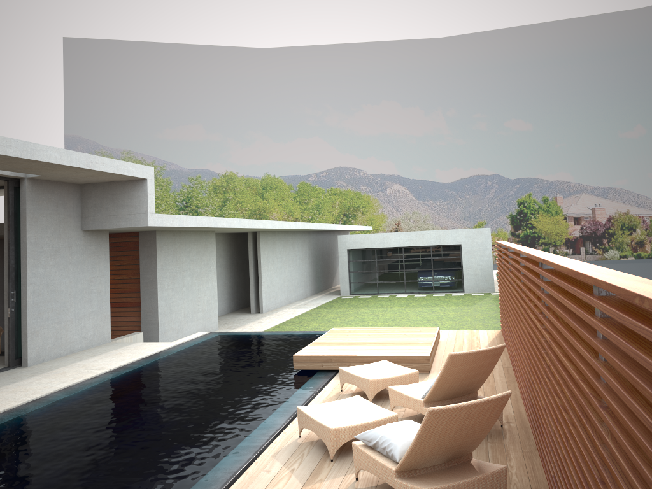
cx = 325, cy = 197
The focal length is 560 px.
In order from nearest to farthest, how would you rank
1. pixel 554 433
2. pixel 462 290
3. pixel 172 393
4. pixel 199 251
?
pixel 554 433 < pixel 172 393 < pixel 199 251 < pixel 462 290

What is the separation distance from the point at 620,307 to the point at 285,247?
21.7m

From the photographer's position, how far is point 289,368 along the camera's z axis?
8.61 m

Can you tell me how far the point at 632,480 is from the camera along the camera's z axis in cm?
176

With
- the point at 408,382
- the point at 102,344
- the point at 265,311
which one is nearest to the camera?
the point at 408,382

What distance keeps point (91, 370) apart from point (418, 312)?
38.7 feet

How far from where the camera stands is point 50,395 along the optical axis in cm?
767

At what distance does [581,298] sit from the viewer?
7.89ft

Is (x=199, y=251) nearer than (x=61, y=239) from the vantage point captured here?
No

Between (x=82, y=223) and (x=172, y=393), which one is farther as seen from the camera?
(x=82, y=223)

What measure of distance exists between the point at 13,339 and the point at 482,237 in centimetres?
1914

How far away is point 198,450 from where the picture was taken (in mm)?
5351

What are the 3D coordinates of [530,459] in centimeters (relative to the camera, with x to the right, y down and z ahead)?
(172, 221, 474)

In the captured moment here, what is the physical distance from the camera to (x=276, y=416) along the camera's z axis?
20.6 feet

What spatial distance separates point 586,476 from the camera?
259 cm

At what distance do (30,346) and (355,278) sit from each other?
17.4m

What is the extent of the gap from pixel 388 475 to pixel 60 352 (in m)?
8.36

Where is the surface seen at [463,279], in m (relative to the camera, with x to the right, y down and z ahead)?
(6.00, 3.59, 24.49)

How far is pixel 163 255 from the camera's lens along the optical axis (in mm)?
14078

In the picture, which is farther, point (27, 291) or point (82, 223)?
point (82, 223)

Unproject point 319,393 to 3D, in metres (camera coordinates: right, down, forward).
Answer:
(-0.08, 2.47, 7.08)

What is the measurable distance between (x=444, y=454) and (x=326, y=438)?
1317mm

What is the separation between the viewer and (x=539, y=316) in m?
4.07
